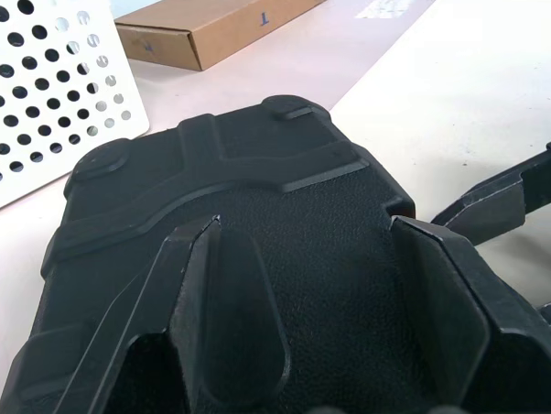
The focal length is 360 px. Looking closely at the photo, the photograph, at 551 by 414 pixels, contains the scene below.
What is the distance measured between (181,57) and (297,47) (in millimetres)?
129

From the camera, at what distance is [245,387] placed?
0.08 meters

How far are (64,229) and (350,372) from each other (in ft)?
0.39

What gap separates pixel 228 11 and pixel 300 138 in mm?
312

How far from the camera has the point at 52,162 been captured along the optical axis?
26.5 cm

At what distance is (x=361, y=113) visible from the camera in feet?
0.90

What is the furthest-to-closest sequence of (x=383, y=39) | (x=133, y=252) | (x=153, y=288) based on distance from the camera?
(x=383, y=39) > (x=133, y=252) > (x=153, y=288)

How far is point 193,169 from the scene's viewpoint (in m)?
0.15

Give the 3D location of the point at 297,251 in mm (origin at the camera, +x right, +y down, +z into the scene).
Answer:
(7, 14, 112)

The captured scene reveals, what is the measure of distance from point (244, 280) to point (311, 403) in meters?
0.04

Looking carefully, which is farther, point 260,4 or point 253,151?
point 260,4

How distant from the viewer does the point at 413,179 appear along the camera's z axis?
0.690ft

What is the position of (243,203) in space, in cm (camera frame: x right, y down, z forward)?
(-1.2, -0.1, 13.2)

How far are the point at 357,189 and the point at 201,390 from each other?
82 mm

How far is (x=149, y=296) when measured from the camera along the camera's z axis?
65mm

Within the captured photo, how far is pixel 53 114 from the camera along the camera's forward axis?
25.3cm

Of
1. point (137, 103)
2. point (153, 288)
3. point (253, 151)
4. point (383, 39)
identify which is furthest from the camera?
point (383, 39)

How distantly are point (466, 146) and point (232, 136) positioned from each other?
0.15m

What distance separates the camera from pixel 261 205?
5.09 inches

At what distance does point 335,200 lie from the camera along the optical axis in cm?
12.6

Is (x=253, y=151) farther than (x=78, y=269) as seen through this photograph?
Yes

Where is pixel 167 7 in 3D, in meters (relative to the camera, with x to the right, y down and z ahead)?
(-0.135, -0.251, 0.449)
